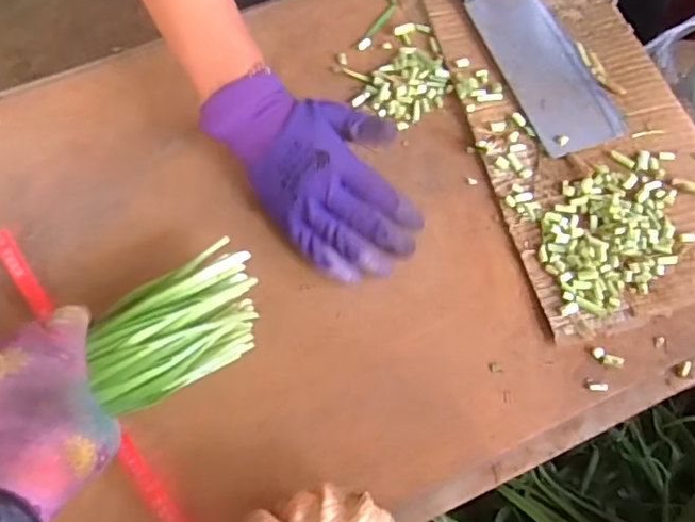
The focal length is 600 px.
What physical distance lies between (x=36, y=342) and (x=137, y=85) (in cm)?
26.9

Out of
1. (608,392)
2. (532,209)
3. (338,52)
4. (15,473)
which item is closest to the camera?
(15,473)

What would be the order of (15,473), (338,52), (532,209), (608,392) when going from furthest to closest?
(338,52) → (532,209) → (608,392) → (15,473)

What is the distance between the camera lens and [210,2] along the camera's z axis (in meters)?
0.441

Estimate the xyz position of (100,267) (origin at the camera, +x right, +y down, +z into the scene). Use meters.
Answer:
(-0.185, 0.004, 0.473)

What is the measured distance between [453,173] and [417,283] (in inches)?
3.84

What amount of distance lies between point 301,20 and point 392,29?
0.280ft

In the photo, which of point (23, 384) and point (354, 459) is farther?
point (354, 459)

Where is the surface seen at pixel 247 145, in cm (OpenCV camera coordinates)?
(-7.3, -8.5, 44.7)

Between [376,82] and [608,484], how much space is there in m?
0.378

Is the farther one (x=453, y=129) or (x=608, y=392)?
(x=453, y=129)

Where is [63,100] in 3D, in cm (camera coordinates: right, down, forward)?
(-24.9, -14.2, 54.6)

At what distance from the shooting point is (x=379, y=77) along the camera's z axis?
0.511 metres

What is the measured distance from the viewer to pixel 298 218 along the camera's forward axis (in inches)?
17.30

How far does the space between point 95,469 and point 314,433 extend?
13.0 cm

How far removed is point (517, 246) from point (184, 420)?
25.8cm

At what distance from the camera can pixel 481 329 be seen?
0.415 meters

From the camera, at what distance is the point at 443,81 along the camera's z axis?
0.503 m

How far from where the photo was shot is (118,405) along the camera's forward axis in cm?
36.7

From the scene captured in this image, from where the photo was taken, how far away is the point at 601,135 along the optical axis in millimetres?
457

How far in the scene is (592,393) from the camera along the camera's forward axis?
1.274 ft

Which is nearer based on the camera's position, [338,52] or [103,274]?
[103,274]

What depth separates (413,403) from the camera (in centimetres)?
40.7
